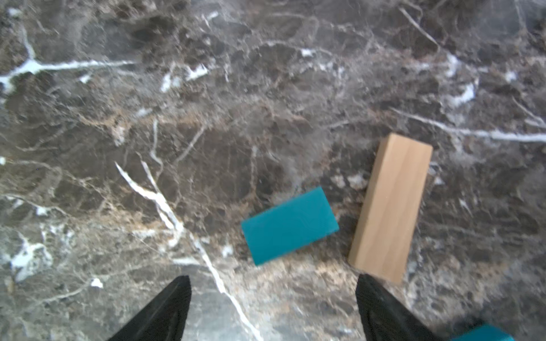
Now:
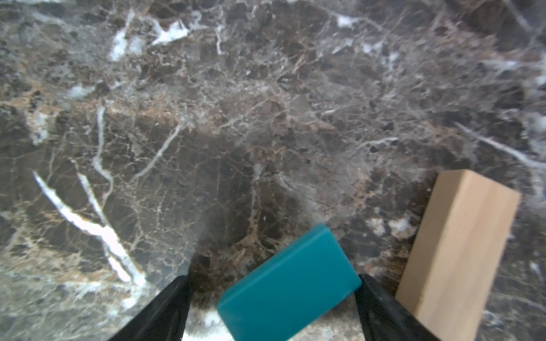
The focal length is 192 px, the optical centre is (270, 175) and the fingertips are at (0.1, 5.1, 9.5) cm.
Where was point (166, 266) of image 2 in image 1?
[196, 217]
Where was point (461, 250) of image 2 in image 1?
[393, 187]
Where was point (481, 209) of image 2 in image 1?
[405, 158]
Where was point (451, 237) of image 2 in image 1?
[384, 179]
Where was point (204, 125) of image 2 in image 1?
[219, 125]
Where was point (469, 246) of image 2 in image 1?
[398, 184]
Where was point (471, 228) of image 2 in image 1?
[399, 172]
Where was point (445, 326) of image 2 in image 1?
[384, 243]
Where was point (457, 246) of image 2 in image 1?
[390, 184]
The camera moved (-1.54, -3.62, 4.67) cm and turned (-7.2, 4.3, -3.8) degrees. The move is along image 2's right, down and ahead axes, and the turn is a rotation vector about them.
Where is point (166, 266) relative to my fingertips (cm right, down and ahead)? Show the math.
Match in image 1: (196, 217)
Lens distortion: small
Corrected for the turn = (196, 217) rotated by (7.2, -4.3, 3.8) degrees = (179, 188)
Parallax in y = 188 - 266 = -78 px
Pixels from centre = 188 - 175 = 13 px
Depth = (focal length · move down - pixels from centre · move ahead) / parallax = (192 · (-3.62) - 13 · 4.67) / (-78) = (-695.04 - 60.71) / (-78) = -755.75 / (-78) = 9.7 cm
Right of the camera ≈ -5.3 cm
Down from the camera ≈ 4.3 cm
Offset = (right, down, depth) - fingertips = (-5.3, 4.3, 9.7) - (0.1, 5.1, 9.5) = (-5.4, -0.8, 0.2) cm
Between the fingers? no
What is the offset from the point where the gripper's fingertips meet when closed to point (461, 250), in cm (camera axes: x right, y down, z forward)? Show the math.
Match in image 1: (393, 187)
Lens distortion: small
Corrected for the turn = (393, 187) rotated by (7.2, -4.3, 3.8) degrees = (373, 170)
Parallax in x = 373 - 461 = -88 px
Pixels from centre = 373 - 270 = 103 px
Depth = (focal length · move right - pixels from centre · move ahead) / parallax = (192 · (-1.54) - 103 · 4.67) / (-88) = (-295.68 - 481.01) / (-88) = -776.69 / (-88) = 8.8 cm
Right of the camera = (x - centre x) · depth / focal length = (461 - 270) · 8.8 / 192 = 8.8 cm
Down from the camera = (y - centre y) · depth / focal length = (250 - 175) · 8.8 / 192 = 3.4 cm
Offset = (right, down, depth) - fingertips = (8.8, 3.4, 8.8) - (0.1, 5.1, 9.5) = (8.7, -1.7, -0.7) cm
Between the fingers? no
